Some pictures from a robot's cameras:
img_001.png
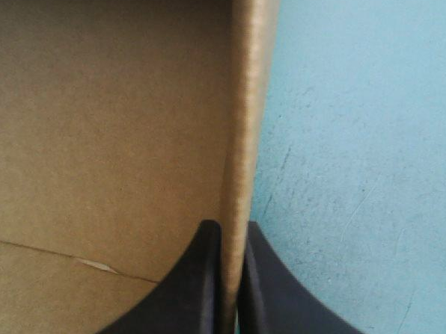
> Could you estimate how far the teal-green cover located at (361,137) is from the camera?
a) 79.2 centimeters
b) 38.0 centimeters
b)
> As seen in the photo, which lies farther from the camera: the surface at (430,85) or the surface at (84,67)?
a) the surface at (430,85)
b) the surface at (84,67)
a)
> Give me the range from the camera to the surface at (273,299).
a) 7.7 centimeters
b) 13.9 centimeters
a)
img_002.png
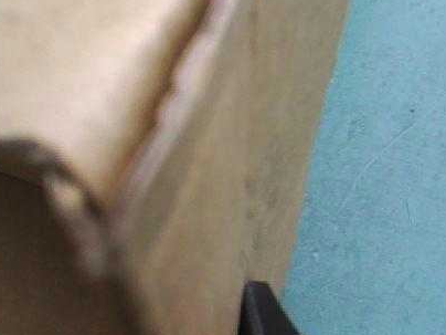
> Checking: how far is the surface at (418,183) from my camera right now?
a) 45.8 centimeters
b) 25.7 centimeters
b)
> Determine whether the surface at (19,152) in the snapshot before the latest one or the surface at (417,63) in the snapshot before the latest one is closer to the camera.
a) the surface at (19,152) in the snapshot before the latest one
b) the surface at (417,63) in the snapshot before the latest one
a)
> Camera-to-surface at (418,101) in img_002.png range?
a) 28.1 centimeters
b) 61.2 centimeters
a)
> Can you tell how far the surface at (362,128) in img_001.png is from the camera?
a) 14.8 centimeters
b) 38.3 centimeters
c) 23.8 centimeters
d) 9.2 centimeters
b)
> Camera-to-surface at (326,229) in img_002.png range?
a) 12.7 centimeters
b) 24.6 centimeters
b)
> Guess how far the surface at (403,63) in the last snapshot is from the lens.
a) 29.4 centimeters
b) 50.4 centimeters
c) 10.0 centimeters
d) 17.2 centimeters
a)
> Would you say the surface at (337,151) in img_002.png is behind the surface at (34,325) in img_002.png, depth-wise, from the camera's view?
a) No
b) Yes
b)
